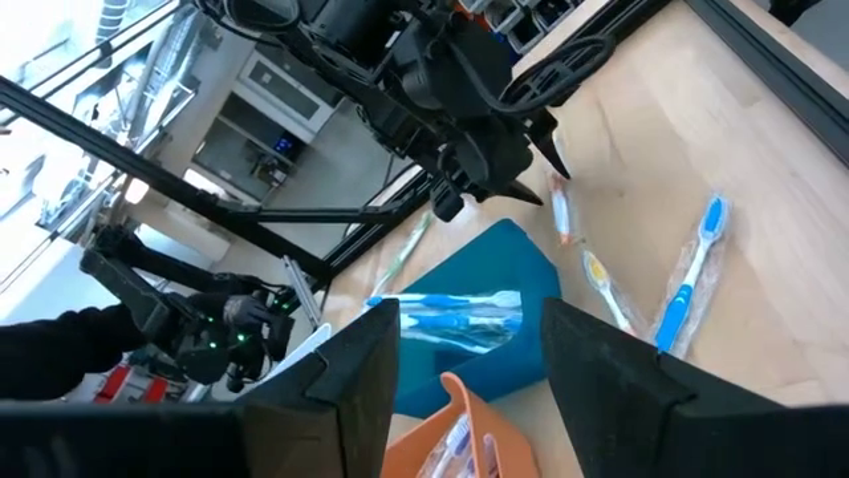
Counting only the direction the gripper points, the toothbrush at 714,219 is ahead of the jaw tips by seventeen centimetres.
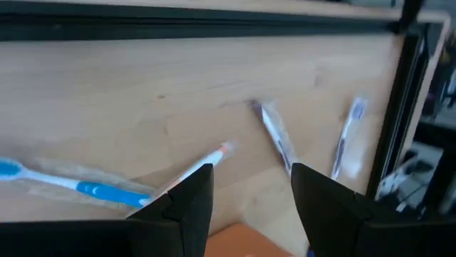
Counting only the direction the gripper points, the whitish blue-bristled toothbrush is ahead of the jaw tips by three centimetres.
